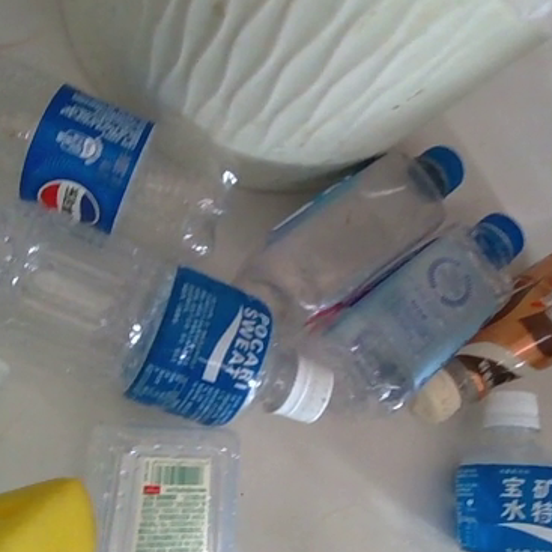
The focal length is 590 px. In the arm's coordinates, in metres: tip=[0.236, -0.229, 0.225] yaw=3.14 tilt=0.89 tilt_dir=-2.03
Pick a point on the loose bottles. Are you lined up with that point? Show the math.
Loose bottles: pixel (89, 161)
Spot straight below the gripper: (141, 497)
Error right in the image ≈ -0.033 m
Error up in the image ≈ 0.133 m
Image right, in the arm's axes = (cos(yaw), sin(yaw)) = (cos(3.14), sin(3.14)) = (-1.000, 0.002)
Image up, in the arm's axes = (-sin(yaw), cos(yaw)) = (-0.002, -1.000)
Move = error right · image right + error up · image up = -0.033 · (-1.000, 0.002) + 0.133 · (-0.002, -1.000) = (0.033, -0.133) m
Target = tip + move = (0.236, -0.229) + (0.033, -0.133) = (0.269, -0.362) m
Distance to move = √(0.033² + (-0.133)²) = 0.137 m
Lined up (within 0.02 m)? 0.137 ≥ 0.02, so no
